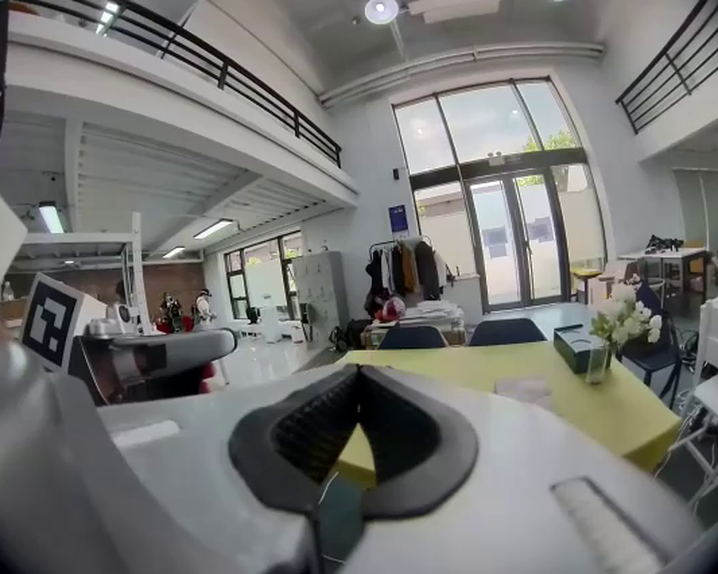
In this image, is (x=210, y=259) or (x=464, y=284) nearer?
(x=464, y=284)

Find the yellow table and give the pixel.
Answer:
[596,414]

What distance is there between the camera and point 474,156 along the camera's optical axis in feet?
9.696

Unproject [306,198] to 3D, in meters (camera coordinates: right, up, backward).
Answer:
(-0.986, 1.635, -3.503)

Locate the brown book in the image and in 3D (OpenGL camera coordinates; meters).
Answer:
(524,392), at (0.474, -0.317, -0.465)

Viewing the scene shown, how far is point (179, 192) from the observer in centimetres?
208.7

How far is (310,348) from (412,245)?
8.495 feet

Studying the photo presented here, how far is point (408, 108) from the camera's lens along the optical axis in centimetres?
321.5

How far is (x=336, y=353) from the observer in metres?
3.183

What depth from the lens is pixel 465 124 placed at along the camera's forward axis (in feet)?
9.471

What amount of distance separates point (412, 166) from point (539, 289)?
10.651 feet

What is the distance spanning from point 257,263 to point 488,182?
219.30 inches

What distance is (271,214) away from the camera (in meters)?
3.958

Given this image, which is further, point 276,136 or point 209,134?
point 276,136

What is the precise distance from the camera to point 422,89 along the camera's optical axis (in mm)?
2845

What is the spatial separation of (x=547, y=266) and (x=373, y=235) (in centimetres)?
319.7

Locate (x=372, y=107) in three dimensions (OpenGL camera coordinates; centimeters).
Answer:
(27.6, 361.7, -320.0)

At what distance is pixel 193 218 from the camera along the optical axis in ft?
9.039

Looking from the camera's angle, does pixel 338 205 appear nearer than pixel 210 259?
Yes
